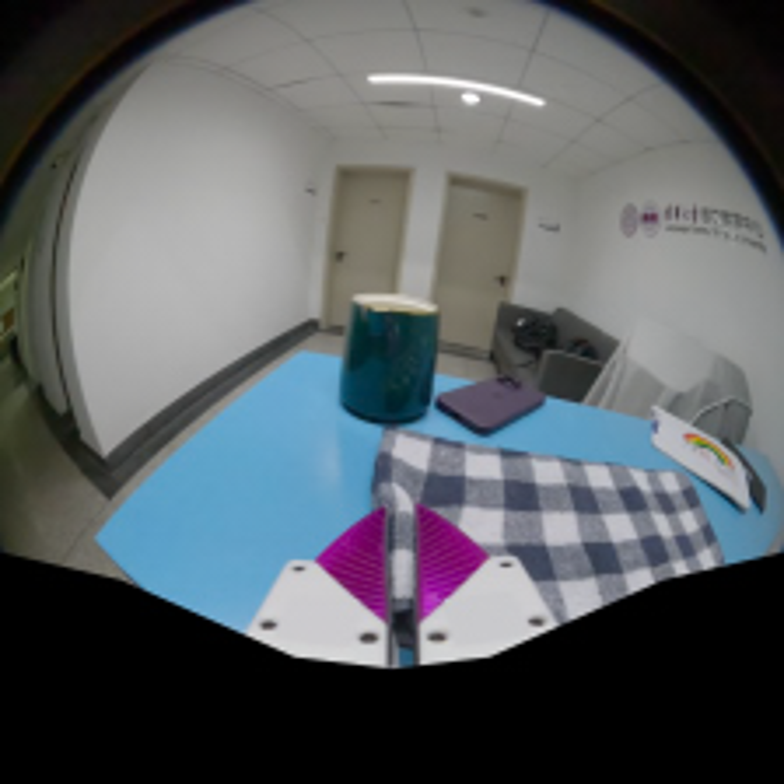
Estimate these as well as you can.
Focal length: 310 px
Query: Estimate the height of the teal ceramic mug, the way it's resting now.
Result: The teal ceramic mug rises 11.6 centimetres from the tabletop.
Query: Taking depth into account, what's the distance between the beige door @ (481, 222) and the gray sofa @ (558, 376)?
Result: The real-world distance between the beige door @ (481, 222) and the gray sofa @ (558, 376) is approximately 243.1 centimetres.
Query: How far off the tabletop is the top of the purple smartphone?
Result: Measured up from the tabletop, the highest point of the purple smartphone is at 1.5 centimetres.
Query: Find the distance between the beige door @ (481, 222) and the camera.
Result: The depth at the beige door @ (481, 222) is 309.1 centimetres.
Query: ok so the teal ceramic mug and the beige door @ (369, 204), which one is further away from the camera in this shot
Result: Between the teal ceramic mug and the beige door @ (369, 204), the greater distance from the camera belongs to the beige door.
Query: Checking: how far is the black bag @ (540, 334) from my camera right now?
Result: Seen from the camera, the black bag @ (540, 334) lies at a depth of 250.5 centimetres.
